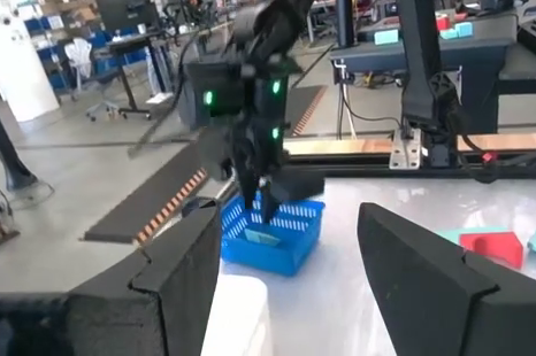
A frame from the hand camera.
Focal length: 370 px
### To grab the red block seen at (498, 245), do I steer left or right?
right

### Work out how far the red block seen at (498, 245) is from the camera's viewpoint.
44.4 cm

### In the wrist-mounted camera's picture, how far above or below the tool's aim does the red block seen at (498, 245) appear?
down 20.1 cm

